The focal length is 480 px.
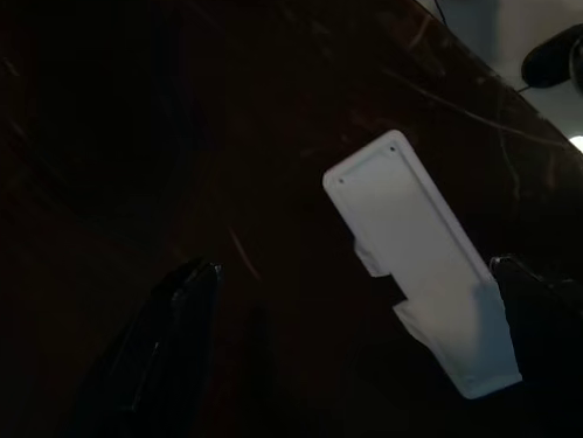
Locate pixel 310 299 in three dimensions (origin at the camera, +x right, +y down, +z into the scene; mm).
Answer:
(6, 26, 157)

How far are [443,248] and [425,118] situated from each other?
38 mm

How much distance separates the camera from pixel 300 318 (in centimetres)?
15.9

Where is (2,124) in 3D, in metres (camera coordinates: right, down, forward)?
(-0.101, -0.033, 0.167)

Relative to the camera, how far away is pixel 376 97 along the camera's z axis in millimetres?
138

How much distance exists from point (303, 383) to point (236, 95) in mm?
99

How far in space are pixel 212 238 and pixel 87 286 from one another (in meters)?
0.054

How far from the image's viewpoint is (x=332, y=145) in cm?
14.4

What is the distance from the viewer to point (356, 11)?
13.4 centimetres

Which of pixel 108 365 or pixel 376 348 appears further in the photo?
pixel 376 348

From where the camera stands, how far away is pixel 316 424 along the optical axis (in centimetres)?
16.6

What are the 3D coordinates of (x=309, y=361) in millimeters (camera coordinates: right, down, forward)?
(6, 48, 162)

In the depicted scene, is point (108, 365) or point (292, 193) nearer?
point (108, 365)

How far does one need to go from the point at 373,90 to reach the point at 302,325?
79 millimetres

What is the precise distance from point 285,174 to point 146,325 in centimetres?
8.0

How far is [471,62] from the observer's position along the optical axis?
0.130 metres

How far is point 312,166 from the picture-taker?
14.7cm

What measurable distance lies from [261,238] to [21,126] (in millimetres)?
92

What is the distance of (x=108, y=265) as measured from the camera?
0.172 metres

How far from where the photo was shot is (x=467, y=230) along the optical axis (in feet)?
0.448

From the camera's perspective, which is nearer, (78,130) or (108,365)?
(108,365)
